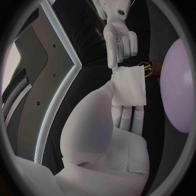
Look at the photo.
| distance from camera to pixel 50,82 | 977 mm |
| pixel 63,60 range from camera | 1124 mm |
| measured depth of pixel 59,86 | 1186 mm |
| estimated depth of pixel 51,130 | 1054 mm |
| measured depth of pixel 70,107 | 1050 mm |
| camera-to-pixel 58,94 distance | 1182 mm |
